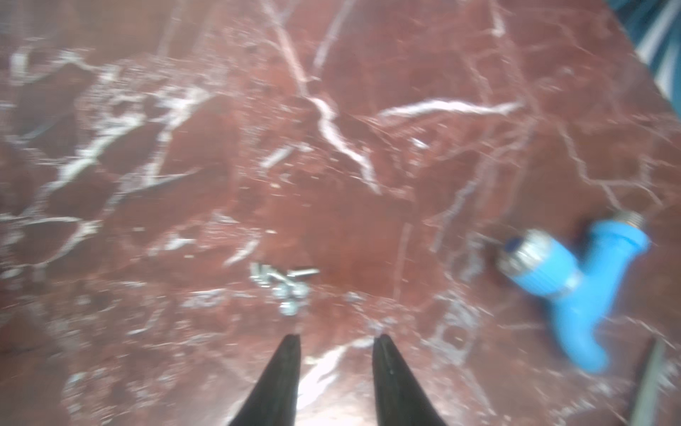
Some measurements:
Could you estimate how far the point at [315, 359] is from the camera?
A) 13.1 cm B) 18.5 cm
B
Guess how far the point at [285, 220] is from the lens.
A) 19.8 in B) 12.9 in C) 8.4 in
C
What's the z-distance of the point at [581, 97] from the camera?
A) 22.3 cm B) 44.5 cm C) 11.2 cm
A
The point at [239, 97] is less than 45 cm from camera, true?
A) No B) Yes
B
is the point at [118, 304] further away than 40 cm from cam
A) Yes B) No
B
